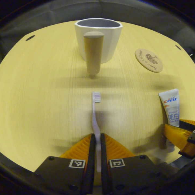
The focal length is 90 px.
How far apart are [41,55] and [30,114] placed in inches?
6.39

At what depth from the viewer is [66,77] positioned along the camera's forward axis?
5.97 inches

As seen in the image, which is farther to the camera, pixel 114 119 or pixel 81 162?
pixel 114 119

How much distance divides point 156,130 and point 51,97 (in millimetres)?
221

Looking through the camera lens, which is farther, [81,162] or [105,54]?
[105,54]

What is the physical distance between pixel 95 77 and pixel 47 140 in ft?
0.53

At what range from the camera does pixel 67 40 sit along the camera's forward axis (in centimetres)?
17.8

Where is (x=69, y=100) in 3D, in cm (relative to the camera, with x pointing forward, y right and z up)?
(14.2, -4.8, -0.5)

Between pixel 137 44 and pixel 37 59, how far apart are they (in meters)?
0.28

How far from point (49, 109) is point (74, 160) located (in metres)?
0.11

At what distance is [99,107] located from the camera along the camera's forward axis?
143 millimetres

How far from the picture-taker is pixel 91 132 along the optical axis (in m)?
0.13

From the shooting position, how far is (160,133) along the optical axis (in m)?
0.14

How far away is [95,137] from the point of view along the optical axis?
123 mm

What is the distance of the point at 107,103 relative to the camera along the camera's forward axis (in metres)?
0.14

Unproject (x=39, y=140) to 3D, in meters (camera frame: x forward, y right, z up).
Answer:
(0.121, -0.112, -0.094)

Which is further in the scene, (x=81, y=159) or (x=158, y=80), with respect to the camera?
(x=158, y=80)

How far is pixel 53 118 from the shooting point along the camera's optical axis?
13.3cm

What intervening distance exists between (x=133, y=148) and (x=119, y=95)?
0.389ft

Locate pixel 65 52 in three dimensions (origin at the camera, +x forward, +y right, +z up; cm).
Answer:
(16.7, -7.2, 11.9)

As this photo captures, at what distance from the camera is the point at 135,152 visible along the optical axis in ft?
0.41
